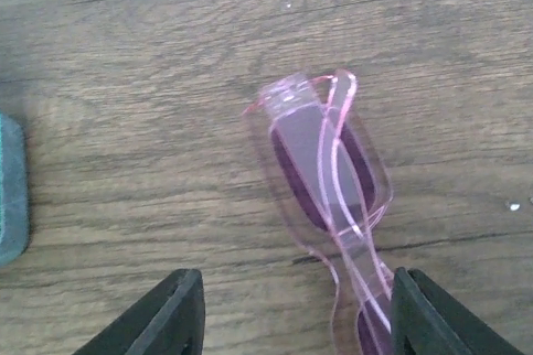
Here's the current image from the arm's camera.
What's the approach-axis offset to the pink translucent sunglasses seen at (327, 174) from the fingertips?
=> 3.0 in
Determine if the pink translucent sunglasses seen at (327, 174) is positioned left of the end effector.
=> no
